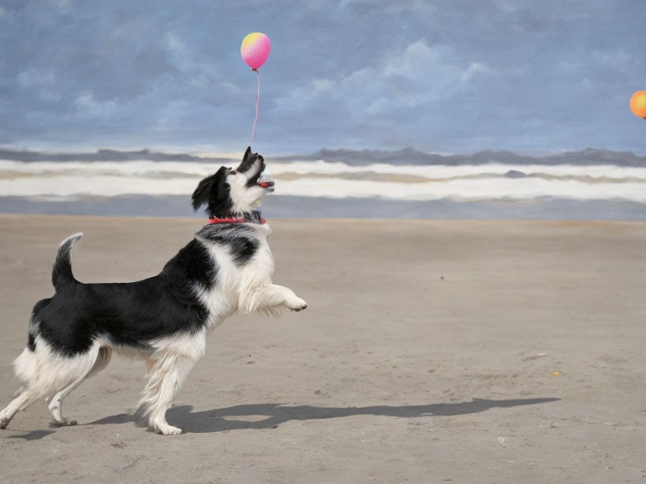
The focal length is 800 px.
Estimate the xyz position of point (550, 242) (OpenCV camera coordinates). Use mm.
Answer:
(5056, 10, 17769)

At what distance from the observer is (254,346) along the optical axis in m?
8.54

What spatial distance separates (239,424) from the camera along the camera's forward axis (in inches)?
217

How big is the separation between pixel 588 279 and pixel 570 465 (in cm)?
927

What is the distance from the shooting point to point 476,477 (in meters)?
4.16

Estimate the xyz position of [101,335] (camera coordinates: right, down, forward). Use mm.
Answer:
(-1370, 579, 4931)

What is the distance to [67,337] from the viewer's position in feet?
15.8

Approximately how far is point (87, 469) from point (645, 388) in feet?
14.6

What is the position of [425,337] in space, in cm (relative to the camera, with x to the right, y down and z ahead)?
(114, 107, 887)

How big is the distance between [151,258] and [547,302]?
748 cm

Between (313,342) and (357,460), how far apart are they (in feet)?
13.8

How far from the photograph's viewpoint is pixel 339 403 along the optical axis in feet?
20.1

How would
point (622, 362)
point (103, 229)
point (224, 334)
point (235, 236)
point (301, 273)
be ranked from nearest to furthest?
point (235, 236)
point (622, 362)
point (224, 334)
point (301, 273)
point (103, 229)

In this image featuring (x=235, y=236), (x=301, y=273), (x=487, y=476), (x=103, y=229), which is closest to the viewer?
(x=487, y=476)

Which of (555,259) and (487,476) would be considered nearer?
(487,476)

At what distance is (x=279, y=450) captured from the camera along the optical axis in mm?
4664

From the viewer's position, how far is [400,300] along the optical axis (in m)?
11.4

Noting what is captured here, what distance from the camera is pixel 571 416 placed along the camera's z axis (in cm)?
553

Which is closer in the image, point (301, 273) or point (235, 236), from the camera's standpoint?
point (235, 236)

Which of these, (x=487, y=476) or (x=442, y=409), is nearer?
(x=487, y=476)

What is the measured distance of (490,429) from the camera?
515 cm

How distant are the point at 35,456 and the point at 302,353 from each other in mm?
3828

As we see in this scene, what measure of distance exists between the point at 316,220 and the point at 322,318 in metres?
12.0
